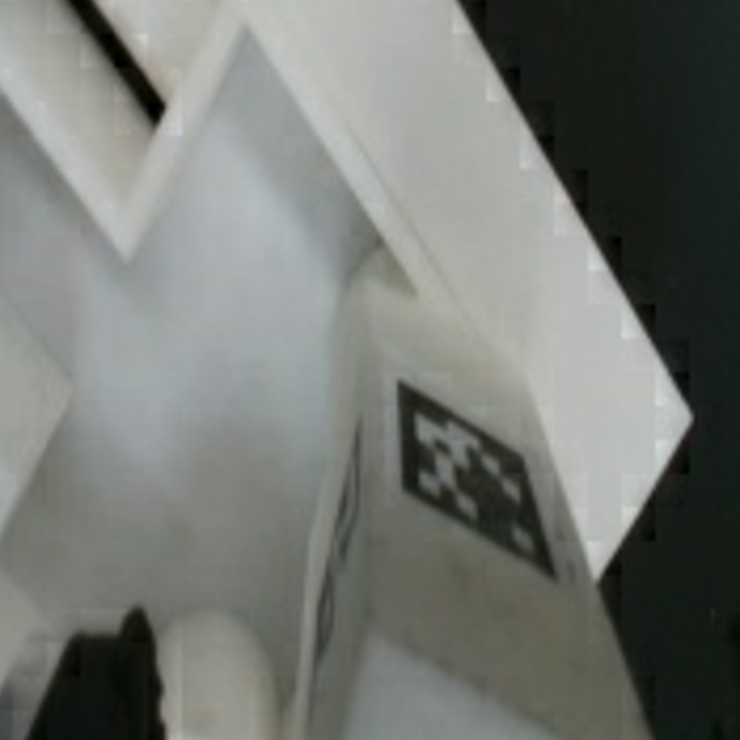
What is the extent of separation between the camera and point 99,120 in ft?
0.403

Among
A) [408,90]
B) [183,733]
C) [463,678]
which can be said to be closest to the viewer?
[463,678]

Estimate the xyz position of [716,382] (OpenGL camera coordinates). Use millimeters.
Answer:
(81, -2, -153)

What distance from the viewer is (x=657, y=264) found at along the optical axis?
147 millimetres

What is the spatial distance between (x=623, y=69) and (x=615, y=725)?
95mm

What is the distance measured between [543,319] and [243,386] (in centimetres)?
6.6

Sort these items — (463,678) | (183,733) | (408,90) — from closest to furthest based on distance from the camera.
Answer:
1. (463,678)
2. (408,90)
3. (183,733)

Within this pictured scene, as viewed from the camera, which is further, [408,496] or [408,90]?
[408,90]

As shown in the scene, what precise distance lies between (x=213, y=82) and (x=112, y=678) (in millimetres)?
60

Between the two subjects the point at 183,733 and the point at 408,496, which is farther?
the point at 183,733

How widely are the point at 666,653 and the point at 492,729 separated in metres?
0.125

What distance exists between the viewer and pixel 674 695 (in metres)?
0.170

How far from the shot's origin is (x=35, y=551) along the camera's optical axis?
0.155 meters

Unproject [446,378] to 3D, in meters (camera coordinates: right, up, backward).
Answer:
(0.012, -0.001, -0.105)

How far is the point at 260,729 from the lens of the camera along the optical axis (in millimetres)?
152

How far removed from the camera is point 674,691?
0.558 feet

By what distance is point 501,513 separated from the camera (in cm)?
8.6

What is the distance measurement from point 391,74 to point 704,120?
75 mm

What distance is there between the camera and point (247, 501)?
155mm

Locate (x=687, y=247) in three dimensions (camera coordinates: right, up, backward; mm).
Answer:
(71, 15, -146)

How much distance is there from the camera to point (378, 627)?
6.1 centimetres

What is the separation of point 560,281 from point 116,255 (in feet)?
0.298

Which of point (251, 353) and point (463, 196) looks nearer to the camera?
point (463, 196)
